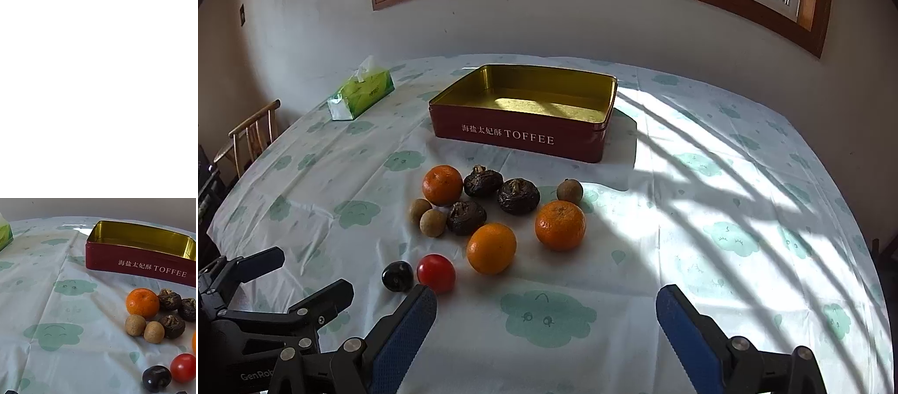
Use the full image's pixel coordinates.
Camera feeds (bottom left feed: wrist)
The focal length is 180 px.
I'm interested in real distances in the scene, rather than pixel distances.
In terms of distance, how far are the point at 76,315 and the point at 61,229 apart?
1.264 feet

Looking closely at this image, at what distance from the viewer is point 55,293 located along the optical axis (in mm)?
264

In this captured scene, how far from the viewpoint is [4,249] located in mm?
417

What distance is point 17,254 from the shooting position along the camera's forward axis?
0.387m

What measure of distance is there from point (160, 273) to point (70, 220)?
43.5cm

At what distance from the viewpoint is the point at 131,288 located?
28.2 cm

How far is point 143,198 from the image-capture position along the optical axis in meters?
0.685

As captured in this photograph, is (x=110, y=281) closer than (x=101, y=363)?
No

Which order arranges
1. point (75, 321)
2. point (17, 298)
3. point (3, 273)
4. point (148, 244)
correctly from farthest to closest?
point (148, 244)
point (3, 273)
point (17, 298)
point (75, 321)

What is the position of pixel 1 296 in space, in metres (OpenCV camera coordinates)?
(-0.153, -0.007, 0.260)

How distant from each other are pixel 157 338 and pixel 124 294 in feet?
0.323

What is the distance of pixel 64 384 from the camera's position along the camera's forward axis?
0.153 meters

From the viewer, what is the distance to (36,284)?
11.14 inches

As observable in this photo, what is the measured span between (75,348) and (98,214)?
705mm

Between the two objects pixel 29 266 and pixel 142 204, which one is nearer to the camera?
pixel 29 266

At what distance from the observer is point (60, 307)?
0.238m

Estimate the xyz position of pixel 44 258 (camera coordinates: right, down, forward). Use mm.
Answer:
(-107, -80, 358)
